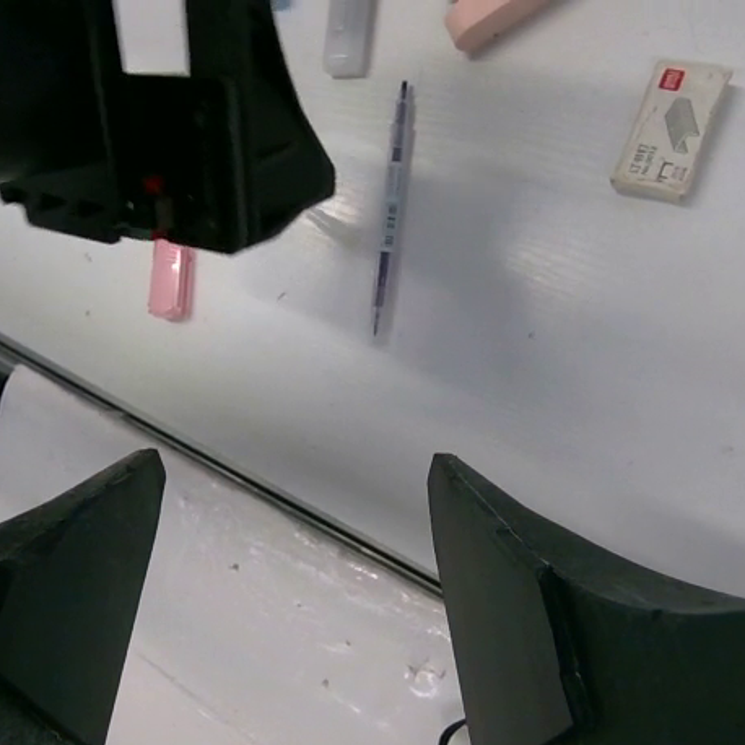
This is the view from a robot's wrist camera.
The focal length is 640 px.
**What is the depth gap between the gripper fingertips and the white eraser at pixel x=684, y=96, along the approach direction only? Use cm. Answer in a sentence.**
Moving straight along its axis, the tool tip reaches the level of the white eraser at pixel x=684, y=96 after 19.1 centimeters.

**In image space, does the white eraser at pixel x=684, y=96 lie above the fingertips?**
Yes.

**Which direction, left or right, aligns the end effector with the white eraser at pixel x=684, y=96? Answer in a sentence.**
Relative to the gripper, the white eraser at pixel x=684, y=96 is on the right.

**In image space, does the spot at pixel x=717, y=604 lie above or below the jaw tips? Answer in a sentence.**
The spot at pixel x=717, y=604 appears below the jaw tips in the image.

